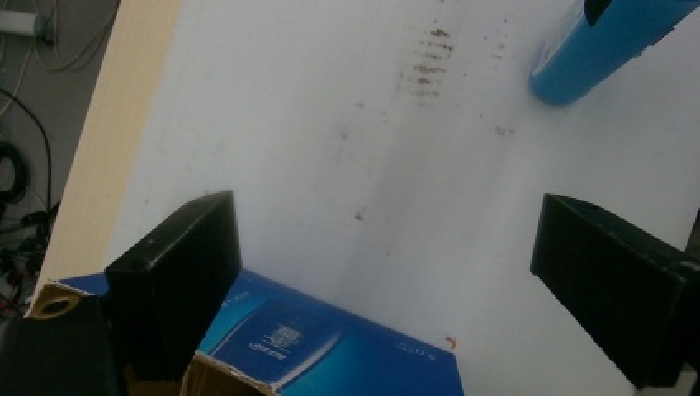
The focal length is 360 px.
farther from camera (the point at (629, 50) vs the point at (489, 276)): the point at (489, 276)
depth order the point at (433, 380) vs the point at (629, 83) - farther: the point at (629, 83)
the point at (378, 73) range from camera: 33 centimetres
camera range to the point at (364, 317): 32 centimetres
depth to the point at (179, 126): 36 centimetres
